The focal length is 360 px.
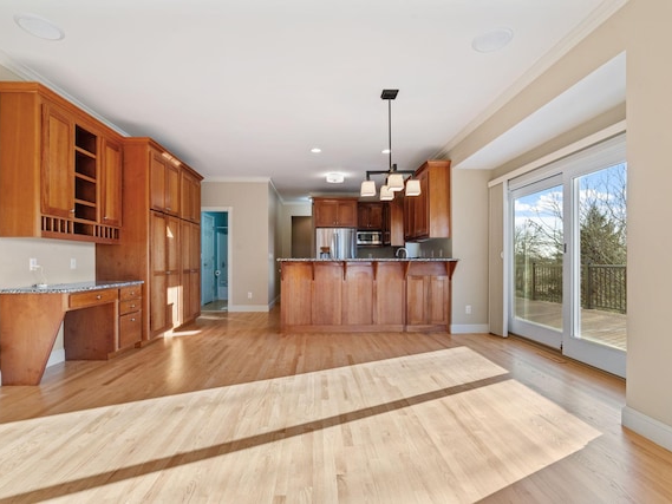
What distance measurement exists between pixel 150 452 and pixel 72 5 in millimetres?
2721

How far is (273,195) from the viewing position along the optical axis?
8.05 metres

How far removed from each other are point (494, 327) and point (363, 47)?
3.96 meters

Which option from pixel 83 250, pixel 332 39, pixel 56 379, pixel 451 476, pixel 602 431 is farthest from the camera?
pixel 83 250

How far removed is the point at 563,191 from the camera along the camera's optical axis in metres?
3.82

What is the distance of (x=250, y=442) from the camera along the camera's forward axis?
1993 millimetres

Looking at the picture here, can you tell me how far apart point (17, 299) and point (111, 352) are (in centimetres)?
105

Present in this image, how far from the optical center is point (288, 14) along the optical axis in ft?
7.72

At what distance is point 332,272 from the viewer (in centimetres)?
515

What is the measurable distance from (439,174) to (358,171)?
76.0 inches

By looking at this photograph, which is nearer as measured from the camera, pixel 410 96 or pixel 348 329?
pixel 410 96

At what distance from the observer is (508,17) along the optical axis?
2384 millimetres

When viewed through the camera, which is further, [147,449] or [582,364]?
[582,364]

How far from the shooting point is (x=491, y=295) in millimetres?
5061

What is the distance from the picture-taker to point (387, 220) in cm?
866

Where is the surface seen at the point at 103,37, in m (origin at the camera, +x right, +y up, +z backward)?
(-1.67, 1.54, -2.58)

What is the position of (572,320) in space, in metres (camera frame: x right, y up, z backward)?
(2.40, -0.70, -3.69)

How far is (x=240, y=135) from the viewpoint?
184 inches

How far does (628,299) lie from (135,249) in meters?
4.62

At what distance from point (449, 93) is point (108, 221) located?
3830mm

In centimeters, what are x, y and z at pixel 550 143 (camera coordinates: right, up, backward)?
(234, 118, -394)

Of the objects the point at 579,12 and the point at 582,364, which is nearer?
the point at 579,12

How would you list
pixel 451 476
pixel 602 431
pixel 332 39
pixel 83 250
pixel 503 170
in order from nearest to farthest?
pixel 451 476
pixel 602 431
pixel 332 39
pixel 83 250
pixel 503 170
